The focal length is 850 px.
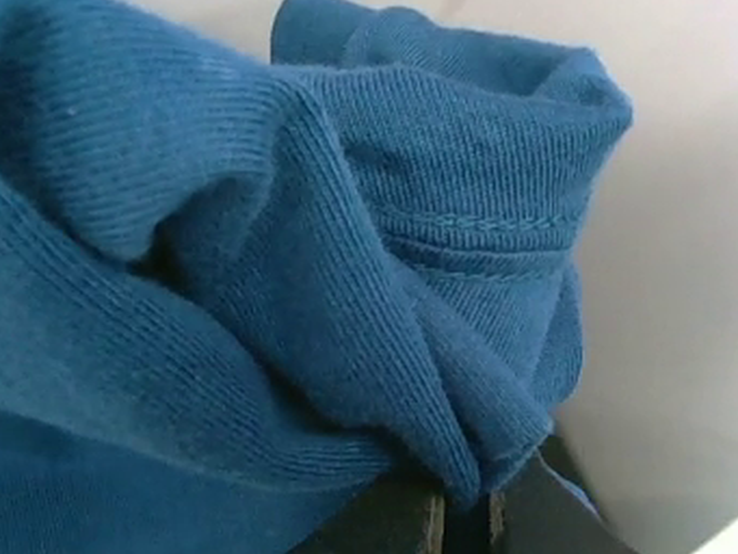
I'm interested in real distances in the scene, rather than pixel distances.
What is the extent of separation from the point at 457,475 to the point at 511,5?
0.22 metres

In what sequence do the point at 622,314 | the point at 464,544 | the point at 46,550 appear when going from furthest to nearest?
the point at 622,314
the point at 46,550
the point at 464,544

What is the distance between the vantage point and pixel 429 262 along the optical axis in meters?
0.11

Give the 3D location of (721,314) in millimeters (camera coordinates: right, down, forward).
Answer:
(112, 12, 258)

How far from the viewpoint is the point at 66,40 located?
8.8 centimetres

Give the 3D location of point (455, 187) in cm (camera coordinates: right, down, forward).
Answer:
(1.1, -1.1, 10.7)

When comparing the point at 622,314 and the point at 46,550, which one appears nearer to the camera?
the point at 46,550

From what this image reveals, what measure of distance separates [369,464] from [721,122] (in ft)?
0.58

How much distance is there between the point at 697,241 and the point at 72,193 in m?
0.21

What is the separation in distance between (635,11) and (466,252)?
0.17 meters

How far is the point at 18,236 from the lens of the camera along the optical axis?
0.09 metres

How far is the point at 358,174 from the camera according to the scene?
0.350 ft

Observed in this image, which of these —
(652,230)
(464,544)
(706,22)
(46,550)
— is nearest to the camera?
(464,544)

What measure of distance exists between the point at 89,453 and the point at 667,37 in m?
0.19

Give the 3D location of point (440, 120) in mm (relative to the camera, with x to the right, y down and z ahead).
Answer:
(9, -19, 105)

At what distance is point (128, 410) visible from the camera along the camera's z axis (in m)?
0.10

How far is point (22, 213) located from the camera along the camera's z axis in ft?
0.29

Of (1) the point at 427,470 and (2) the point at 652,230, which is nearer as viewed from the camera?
(1) the point at 427,470

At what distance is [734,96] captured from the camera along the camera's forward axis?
0.752 ft

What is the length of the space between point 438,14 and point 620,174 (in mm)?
90

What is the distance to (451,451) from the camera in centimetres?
10.2

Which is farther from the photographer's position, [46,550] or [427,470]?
[46,550]

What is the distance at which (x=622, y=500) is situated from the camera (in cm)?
32.4
